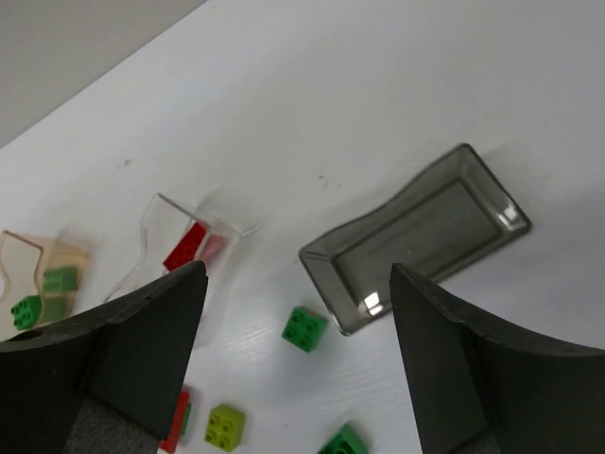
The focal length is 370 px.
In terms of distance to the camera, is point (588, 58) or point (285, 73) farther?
point (285, 73)

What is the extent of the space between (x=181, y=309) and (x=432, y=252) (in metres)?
0.263

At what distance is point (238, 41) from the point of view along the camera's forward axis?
1.455ft

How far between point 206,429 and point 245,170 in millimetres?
273

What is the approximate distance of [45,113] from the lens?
546 mm

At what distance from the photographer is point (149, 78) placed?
0.485 m

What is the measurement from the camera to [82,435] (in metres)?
0.075

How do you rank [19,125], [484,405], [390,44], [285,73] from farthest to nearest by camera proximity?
[19,125]
[285,73]
[390,44]
[484,405]

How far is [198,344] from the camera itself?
16.04 inches

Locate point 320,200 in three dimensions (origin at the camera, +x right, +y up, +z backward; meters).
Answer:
(0.010, 0.024, -0.380)

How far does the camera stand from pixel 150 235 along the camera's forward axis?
450 millimetres

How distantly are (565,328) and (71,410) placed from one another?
13.36 inches

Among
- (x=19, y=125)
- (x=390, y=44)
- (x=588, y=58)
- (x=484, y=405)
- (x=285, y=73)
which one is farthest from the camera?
(x=19, y=125)

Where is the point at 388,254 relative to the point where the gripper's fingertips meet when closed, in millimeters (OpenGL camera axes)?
(78, -10, -201)

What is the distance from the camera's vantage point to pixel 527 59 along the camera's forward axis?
0.330 m

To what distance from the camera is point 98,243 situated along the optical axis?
478mm

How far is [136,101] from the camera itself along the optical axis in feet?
1.601

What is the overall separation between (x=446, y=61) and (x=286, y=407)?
0.371 meters

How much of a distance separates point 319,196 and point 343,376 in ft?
0.581

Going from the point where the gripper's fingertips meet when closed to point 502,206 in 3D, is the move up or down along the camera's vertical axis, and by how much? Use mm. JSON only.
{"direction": "up", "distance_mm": 34}

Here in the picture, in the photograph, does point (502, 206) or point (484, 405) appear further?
point (502, 206)

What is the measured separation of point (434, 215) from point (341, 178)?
0.319 ft

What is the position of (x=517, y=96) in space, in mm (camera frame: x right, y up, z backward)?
(185, 115, -329)

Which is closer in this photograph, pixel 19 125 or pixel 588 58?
pixel 588 58

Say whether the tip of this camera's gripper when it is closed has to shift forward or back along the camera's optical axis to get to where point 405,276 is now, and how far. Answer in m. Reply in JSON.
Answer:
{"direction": "back", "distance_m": 0.021}

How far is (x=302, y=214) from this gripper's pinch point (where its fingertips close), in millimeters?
238

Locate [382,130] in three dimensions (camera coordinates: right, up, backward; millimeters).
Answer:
(71, 93, -368)
